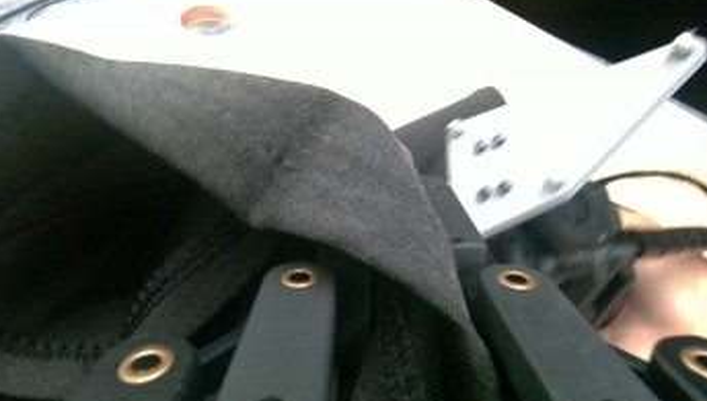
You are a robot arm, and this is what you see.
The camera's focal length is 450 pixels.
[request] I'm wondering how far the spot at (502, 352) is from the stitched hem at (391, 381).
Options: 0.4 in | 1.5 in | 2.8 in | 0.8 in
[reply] 0.8 in
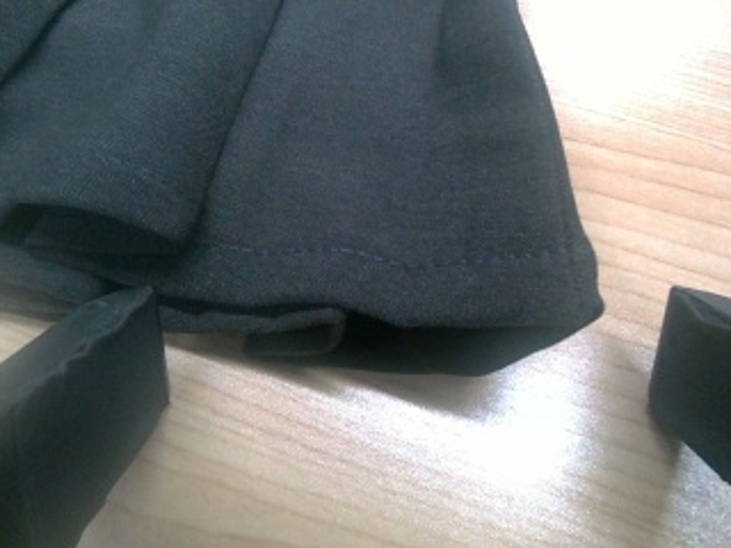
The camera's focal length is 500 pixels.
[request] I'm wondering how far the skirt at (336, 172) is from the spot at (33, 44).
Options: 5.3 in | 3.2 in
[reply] 3.2 in
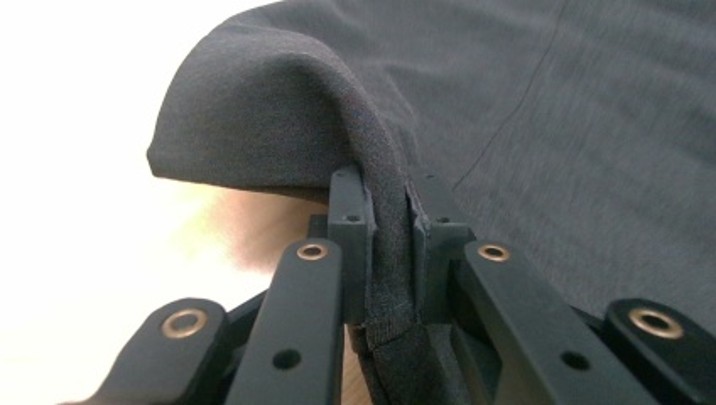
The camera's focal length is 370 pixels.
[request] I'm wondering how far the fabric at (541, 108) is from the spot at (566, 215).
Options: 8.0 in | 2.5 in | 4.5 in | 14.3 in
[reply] 2.5 in
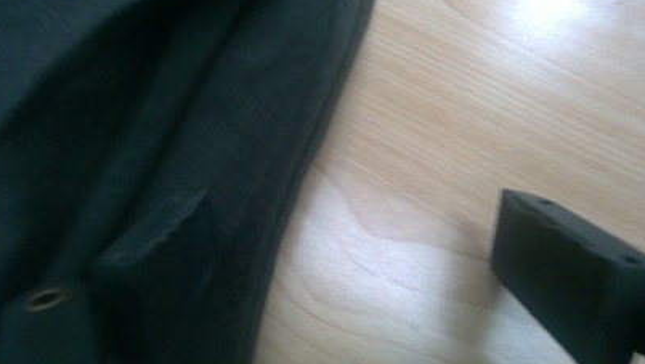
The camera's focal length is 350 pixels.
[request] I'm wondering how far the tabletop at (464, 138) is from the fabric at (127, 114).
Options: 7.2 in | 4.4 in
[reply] 4.4 in
